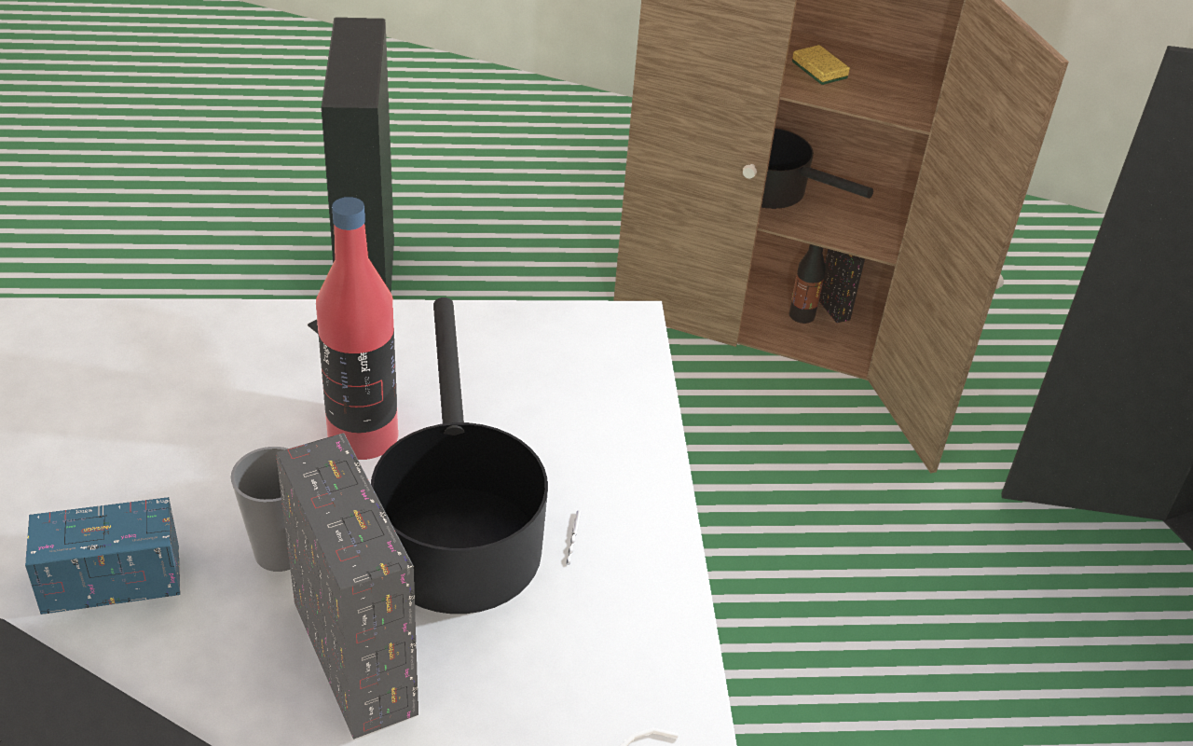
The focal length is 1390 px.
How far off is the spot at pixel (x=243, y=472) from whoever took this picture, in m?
1.33
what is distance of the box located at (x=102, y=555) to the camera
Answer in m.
1.28
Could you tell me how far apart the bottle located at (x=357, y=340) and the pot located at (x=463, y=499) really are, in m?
0.20
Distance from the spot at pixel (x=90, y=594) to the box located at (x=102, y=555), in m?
0.05
